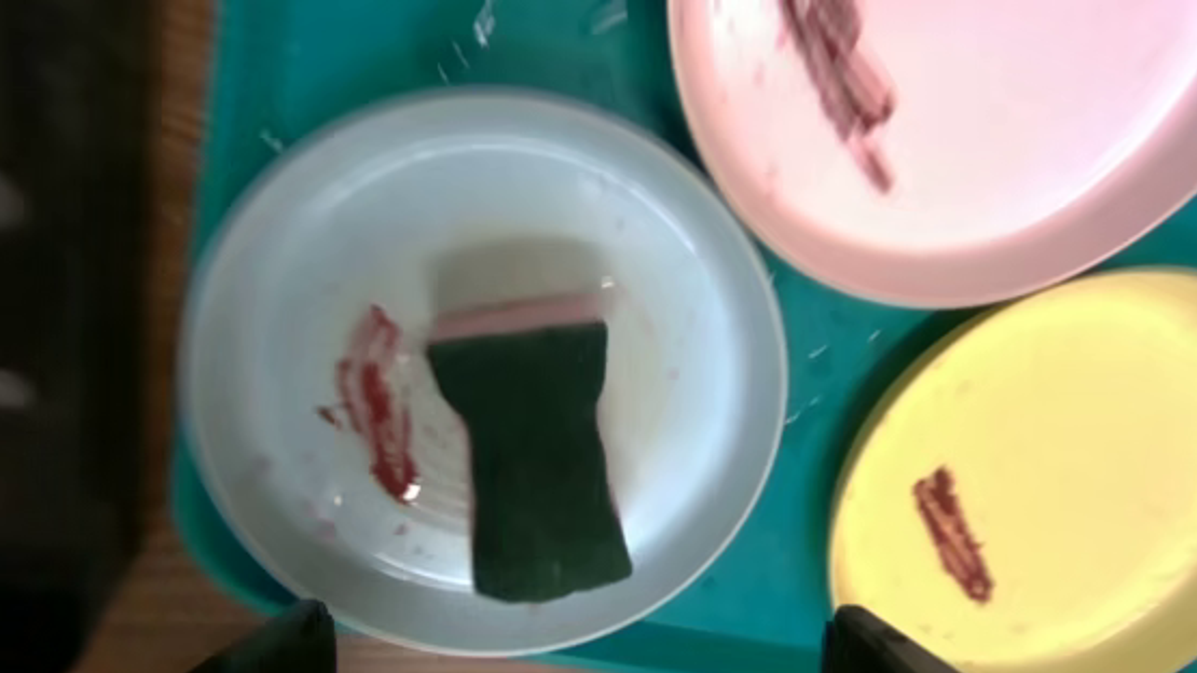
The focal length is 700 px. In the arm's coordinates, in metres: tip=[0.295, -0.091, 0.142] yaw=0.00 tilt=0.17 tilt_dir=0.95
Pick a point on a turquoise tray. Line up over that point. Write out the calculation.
Turquoise tray: pixel (313, 55)
Where the gripper would land: (536, 378)
Error right in the picture ≈ -0.062 m
Error up in the picture ≈ 0.089 m
Picture right, in the arm's axes = (cos(yaw), sin(yaw)) = (cos(0.00), sin(0.00)) = (1.000, 0.000)
Picture up, in the arm's axes = (-sin(yaw), cos(yaw)) = (0.000, 1.000)
Move = error right * picture right + error up * picture up = -0.062 * (1.000, 0.000) + 0.089 * (0.000, 1.000) = (-0.062, 0.089) m
New position = tip + move = (0.295, -0.091) + (-0.062, 0.089) = (0.233, -0.002) m
Length of the move = sqrt((-0.062)^2 + 0.089^2) = 0.108 m
Already lined up (within 0.02 m)? 0.108 >= 0.02, so no
